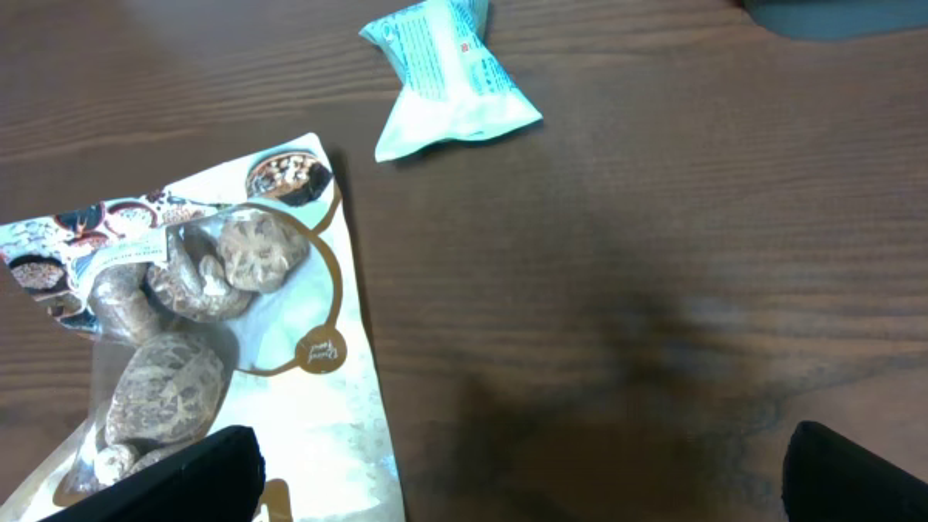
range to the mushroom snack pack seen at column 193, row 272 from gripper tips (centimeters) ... 19.3
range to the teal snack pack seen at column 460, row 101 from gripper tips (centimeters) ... 20.4
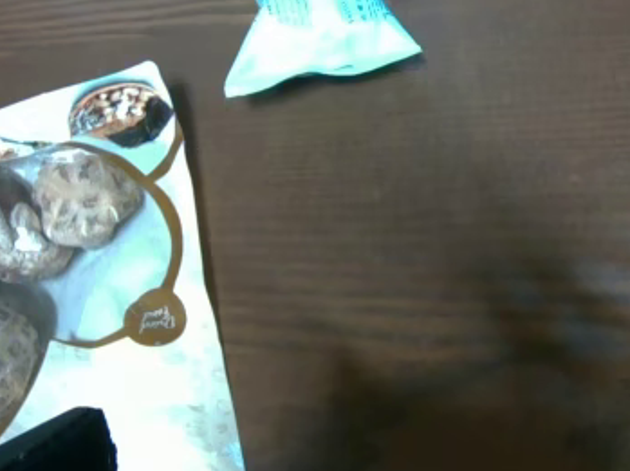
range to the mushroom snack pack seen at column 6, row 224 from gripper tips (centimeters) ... 19.6
